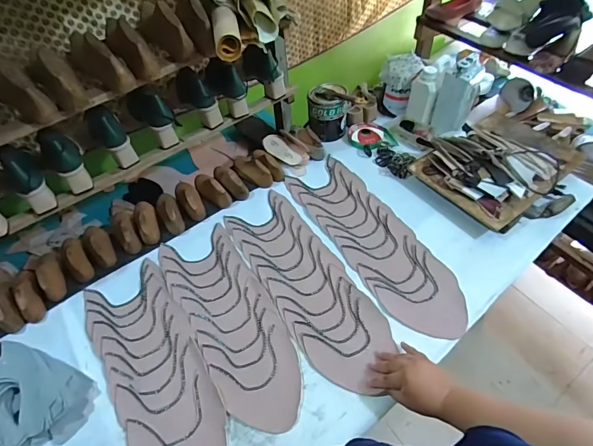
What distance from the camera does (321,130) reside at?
3.353 feet

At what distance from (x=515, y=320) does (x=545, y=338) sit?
0.110 metres

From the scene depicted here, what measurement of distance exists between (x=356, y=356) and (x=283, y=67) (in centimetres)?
83.4

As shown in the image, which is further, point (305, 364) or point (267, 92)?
point (267, 92)

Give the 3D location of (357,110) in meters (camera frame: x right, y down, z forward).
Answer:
(0.176, -0.325, 1.059)

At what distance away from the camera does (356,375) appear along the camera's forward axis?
664 millimetres

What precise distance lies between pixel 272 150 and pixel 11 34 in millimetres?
666

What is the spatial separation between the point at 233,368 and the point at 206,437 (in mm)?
116

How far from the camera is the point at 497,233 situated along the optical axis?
2.713 feet

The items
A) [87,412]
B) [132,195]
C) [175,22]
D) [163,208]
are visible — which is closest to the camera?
[87,412]

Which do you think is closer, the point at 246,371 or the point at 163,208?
the point at 246,371

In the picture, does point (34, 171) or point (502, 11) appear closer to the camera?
point (34, 171)

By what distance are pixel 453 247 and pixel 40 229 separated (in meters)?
1.152

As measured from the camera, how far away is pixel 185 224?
35.57 inches

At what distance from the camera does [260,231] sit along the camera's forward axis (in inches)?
34.37

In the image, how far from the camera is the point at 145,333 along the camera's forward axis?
2.425 feet

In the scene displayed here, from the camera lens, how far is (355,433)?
0.612 m

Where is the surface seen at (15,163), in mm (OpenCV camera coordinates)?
(-569, -120, 745)

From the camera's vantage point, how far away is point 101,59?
706 mm

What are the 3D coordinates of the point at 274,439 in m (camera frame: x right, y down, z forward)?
(-0.037, 0.361, 0.615)

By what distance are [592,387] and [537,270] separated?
0.450 meters

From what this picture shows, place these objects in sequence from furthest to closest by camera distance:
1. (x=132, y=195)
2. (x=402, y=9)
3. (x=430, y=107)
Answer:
(x=402, y=9) > (x=132, y=195) > (x=430, y=107)

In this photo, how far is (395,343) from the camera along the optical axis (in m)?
0.694
